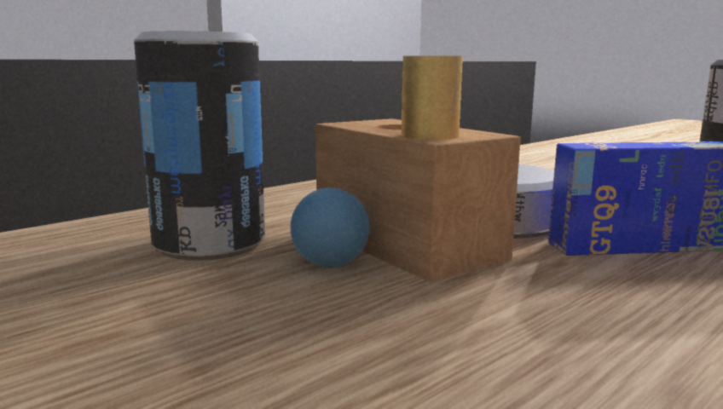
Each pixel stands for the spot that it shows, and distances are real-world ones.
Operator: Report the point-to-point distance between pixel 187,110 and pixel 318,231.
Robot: 3.6 inches
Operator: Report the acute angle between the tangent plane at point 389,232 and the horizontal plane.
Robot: 90°
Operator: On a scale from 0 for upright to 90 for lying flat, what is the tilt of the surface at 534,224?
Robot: 0°
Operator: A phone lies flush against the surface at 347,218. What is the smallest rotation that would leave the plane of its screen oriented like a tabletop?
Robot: 64°
